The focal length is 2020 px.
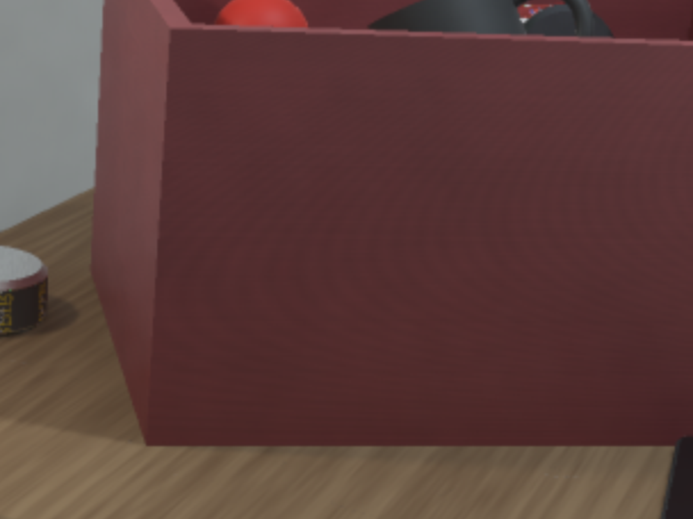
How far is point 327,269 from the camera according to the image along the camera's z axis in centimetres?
103.4

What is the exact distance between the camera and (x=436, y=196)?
103.5cm

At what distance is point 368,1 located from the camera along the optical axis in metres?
1.29

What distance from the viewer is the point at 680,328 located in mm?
1088

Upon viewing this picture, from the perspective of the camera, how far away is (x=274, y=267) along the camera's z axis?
1028mm

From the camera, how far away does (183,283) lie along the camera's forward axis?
3.345 ft

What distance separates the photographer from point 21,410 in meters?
1.07

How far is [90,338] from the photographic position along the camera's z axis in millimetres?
1194

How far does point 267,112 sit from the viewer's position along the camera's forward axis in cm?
100.2
